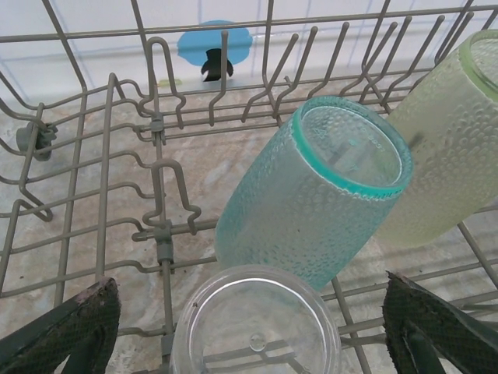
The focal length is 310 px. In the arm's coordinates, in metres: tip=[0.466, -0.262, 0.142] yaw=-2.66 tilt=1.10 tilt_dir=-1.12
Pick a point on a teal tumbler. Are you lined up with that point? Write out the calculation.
Teal tumbler: at (325, 181)
Going straight down, the gripper lands at: (249, 307)
Gap right in the image ≈ 0.026 m
Gap up in the image ≈ 0.037 m
Image right, in the arm's axes = (cos(yaw), sin(yaw)) = (cos(-2.66), sin(-2.66)) = (-0.886, -0.463)
Image up, in the arm's axes = (-sin(yaw), cos(yaw)) = (0.463, -0.886)
Move = gap right · image right + gap up · image up = 0.026 · (-0.886, -0.463) + 0.037 · (0.463, -0.886) = (-0.006, -0.045) m
Goal = tip + move = (0.466, -0.262) + (-0.006, -0.045) = (0.460, -0.307) m
Length of the move = √((-0.006)² + (-0.045)²) = 0.045 m
Lined up (within 0.02 m)? 0.045 ≥ 0.02, so no
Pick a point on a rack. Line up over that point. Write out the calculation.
Rack: at (149, 113)
Going straight down, the gripper lands at: (249, 307)
Gap right in the image ≈ -0.084 m
Gap up in the image ≈ 0.184 m
Image right, in the arm's axes = (cos(yaw), sin(yaw)) = (cos(-2.66), sin(-2.66)) = (-0.886, -0.463)
Image up, in the arm's axes = (-sin(yaw), cos(yaw)) = (0.463, -0.886)
Move = gap right · image right + gap up · image up = -0.084 · (-0.886, -0.463) + 0.184 · (0.463, -0.886) = (0.160, -0.124) m
Goal = tip + move = (0.466, -0.262) + (0.160, -0.124) = (0.626, -0.386) m
Length of the move = √(0.160² + (-0.124)²) = 0.202 m
Lined up already (within 0.02 m)? 0.202 ≥ 0.02, so no
